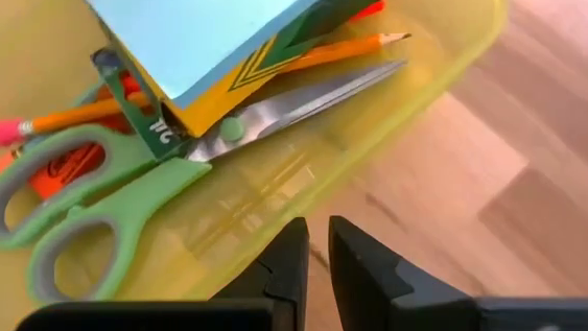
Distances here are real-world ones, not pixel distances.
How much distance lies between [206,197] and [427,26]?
0.129m

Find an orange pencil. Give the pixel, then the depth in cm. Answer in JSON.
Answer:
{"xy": [334, 50], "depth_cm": 14.9}

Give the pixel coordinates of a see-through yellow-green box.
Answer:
(439,61)

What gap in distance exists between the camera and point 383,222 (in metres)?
0.143

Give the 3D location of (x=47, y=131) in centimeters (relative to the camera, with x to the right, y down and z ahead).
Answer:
(-11.2, -1.6, 15.0)

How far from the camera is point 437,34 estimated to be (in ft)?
0.514

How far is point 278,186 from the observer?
149 millimetres

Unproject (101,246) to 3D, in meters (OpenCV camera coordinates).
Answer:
(-0.088, 0.037, 0.152)

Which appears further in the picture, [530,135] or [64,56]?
[64,56]

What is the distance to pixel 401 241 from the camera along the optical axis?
14.1 cm

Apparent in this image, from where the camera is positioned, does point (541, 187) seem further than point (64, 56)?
No

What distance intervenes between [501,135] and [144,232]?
162 mm

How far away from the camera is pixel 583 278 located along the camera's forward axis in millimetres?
131

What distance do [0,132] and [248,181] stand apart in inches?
4.65

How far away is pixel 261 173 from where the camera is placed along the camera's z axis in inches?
5.94

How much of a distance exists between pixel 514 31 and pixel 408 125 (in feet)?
0.212

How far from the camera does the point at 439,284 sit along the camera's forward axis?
0.063 meters

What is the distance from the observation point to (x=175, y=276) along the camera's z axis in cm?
14.6

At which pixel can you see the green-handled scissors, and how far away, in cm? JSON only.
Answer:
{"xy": [106, 204], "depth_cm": 13.9}
